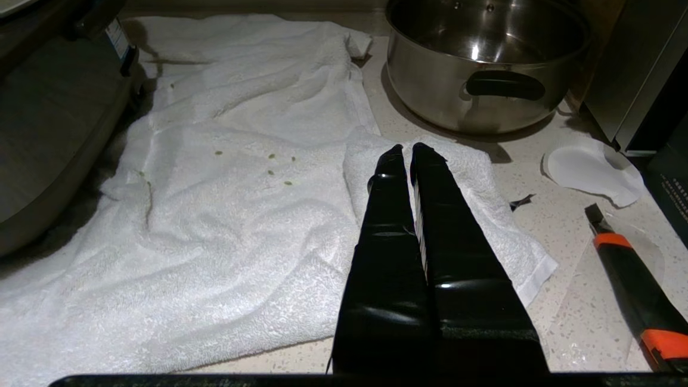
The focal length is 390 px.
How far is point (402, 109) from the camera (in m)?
0.52
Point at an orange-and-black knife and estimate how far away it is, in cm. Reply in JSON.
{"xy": [644, 303], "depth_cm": 31.1}
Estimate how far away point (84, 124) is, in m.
0.36
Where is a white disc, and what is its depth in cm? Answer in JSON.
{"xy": [590, 169], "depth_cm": 43.6}
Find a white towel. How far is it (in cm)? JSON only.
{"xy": [238, 208], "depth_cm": 37.9}
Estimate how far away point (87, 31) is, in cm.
35.9
